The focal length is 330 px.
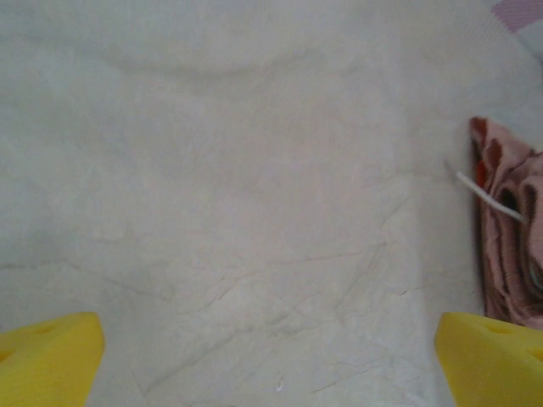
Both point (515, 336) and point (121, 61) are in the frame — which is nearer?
point (515, 336)

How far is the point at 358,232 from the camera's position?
296 millimetres

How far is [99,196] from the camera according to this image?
182 mm

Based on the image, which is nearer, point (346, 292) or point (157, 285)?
point (157, 285)

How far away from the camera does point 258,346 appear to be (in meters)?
0.23

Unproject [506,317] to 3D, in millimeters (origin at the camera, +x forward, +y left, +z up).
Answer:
(384, -280, -132)

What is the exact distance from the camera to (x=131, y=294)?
18.5 centimetres

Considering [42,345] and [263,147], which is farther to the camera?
[263,147]

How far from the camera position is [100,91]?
18.8cm

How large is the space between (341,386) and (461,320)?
21.5 centimetres

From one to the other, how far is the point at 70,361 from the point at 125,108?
154 mm

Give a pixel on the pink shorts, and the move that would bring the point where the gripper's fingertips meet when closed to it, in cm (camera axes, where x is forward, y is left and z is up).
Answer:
[510, 246], offset (29.2, -28.3, -1.4)

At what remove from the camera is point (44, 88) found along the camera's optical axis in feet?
0.57

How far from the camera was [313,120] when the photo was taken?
11.04 inches

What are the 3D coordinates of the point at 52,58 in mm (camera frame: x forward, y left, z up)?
(177, 115, 78)

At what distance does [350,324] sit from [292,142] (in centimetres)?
15.8

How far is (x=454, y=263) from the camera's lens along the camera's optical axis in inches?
15.00

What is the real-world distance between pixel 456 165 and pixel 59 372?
449 mm
